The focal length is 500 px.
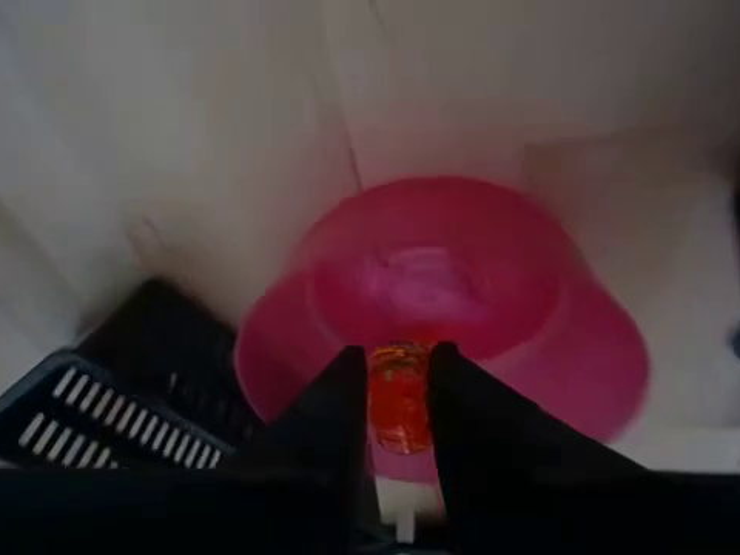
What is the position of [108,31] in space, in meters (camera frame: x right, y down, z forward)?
(-0.070, -0.066, 0.131)

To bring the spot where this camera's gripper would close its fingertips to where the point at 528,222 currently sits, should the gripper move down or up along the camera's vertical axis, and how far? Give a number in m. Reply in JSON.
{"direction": "up", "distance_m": 0.035}

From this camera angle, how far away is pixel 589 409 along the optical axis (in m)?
0.154

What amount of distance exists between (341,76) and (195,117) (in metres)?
0.046

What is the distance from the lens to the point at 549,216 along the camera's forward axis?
0.158m

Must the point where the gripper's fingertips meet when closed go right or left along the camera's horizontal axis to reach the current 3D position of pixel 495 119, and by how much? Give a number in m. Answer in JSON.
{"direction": "right", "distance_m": 0.030}

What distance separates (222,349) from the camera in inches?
7.67

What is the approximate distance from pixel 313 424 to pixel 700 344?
17.7 centimetres

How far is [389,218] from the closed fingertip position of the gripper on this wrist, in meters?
0.055

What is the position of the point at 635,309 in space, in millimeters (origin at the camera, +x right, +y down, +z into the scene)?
(93, 11, 182)

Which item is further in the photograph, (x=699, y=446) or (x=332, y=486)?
(x=699, y=446)

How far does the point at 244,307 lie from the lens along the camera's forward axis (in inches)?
7.94

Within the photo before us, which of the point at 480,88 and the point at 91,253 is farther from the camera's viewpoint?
the point at 91,253

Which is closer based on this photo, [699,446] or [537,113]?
[537,113]

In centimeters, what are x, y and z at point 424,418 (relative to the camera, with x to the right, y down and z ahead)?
(1.1, 2.9, 10.3)

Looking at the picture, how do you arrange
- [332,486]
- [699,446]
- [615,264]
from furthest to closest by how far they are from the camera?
1. [699,446]
2. [615,264]
3. [332,486]

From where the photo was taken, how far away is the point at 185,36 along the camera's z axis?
0.427ft

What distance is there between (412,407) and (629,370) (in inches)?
2.77

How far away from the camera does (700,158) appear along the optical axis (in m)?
0.141

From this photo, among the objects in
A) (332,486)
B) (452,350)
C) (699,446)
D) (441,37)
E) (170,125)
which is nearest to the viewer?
(332,486)

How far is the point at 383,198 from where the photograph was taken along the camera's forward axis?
6.08 inches

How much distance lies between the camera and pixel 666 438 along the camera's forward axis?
236mm

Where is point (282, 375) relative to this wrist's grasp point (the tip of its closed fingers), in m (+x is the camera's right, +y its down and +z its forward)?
(-0.032, 0.012, 0.051)

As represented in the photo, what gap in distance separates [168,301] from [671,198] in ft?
0.564

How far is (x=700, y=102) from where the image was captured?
131 millimetres

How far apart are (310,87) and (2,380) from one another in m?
0.251

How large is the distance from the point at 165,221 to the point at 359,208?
0.234 ft
